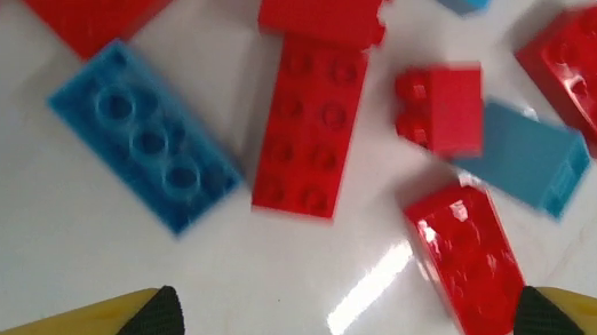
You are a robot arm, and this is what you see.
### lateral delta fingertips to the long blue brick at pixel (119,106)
Left 78 mm.

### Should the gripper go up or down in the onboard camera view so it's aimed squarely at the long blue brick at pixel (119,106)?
Up.

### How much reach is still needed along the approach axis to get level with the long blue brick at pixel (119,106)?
74 mm.

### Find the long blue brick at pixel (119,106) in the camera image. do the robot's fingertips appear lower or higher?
Lower.

